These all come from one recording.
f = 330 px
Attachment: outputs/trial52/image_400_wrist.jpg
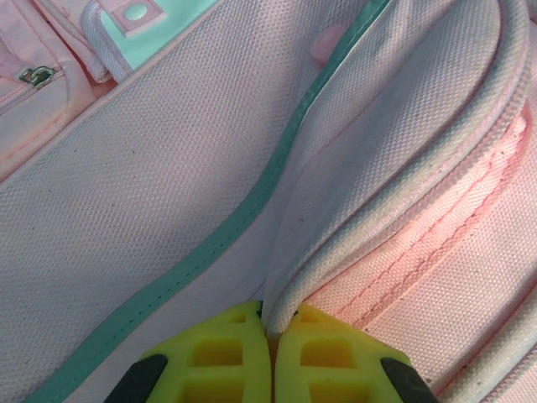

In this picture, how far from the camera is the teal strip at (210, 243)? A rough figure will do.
It's about 13 centimetres away.
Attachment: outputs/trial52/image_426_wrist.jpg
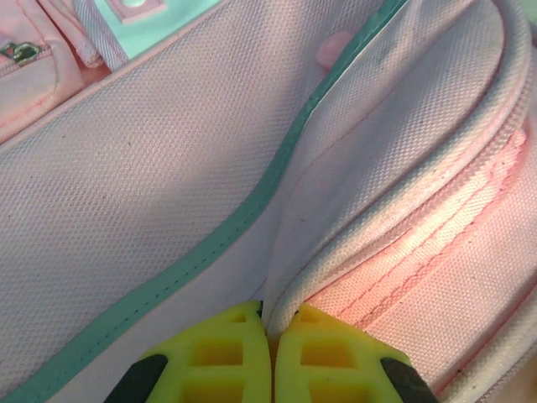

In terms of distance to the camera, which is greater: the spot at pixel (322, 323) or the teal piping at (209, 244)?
That would be the teal piping at (209, 244).
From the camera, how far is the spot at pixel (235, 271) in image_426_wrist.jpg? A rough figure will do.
It's roughly 12 centimetres from the lens.
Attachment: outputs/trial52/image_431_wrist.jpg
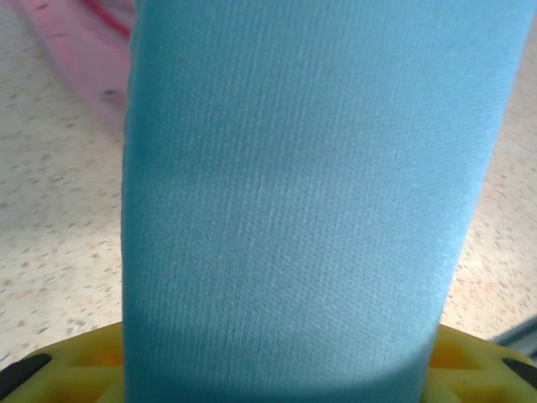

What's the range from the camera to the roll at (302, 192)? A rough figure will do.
The roll at (302, 192) sits about 5 centimetres away.
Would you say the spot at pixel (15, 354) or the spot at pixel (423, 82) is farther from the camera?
The spot at pixel (15, 354) is the farther one.
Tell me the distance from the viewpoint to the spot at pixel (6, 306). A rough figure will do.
It's 21 centimetres away.
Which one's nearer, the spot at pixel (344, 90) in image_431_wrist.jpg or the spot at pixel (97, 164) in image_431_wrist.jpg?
The spot at pixel (344, 90) in image_431_wrist.jpg, I think.
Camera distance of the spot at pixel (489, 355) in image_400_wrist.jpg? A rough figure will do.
Around 10 centimetres.
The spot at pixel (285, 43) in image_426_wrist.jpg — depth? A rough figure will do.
The camera is 14 centimetres from the spot at pixel (285, 43) in image_426_wrist.jpg.
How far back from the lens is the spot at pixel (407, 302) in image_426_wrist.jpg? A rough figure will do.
Close to 10 centimetres.
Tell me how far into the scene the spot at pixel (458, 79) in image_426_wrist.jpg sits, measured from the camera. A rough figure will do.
The camera is 9 centimetres from the spot at pixel (458, 79) in image_426_wrist.jpg.
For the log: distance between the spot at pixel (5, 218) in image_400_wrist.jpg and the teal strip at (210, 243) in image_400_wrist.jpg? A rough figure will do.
That's roughly 8 centimetres.
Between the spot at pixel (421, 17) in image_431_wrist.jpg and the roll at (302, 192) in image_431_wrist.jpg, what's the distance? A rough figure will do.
Looks like 3 centimetres.
